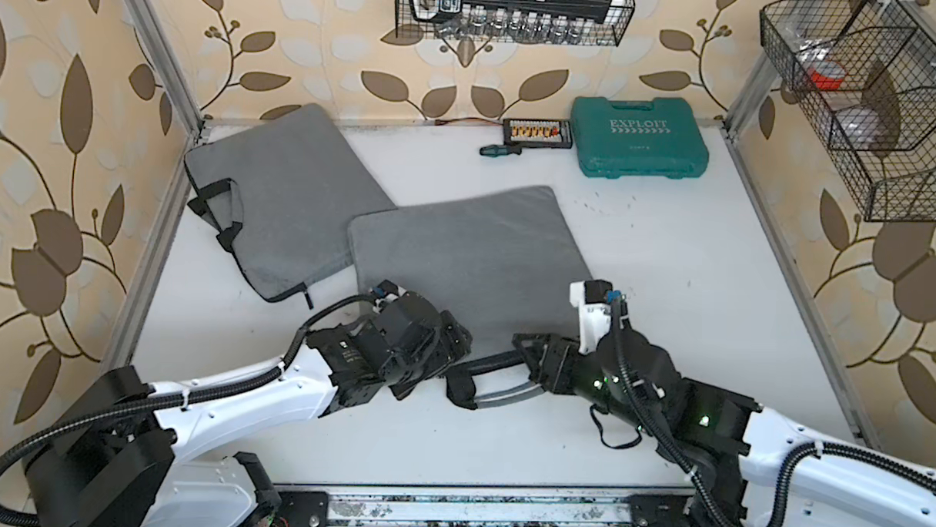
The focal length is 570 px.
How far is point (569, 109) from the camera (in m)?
1.227
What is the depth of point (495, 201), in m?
1.087
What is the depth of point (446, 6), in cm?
88.5
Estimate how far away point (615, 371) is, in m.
0.579
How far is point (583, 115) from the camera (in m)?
1.205
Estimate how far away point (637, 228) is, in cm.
106.7
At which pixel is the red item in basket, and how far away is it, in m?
(827, 75), 0.825 m
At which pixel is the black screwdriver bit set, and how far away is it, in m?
(550, 134), 1.190 m
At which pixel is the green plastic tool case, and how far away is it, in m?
(614, 137), 1.142 m
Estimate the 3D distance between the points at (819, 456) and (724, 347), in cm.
42.1
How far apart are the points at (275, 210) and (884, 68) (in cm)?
98.7
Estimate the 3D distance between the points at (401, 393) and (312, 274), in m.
0.301
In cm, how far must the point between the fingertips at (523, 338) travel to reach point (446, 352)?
11.6
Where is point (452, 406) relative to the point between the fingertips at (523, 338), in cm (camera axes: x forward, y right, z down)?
6.8, -9.6, 12.1
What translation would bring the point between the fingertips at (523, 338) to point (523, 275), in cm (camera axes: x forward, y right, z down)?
16.9, 2.7, -5.9
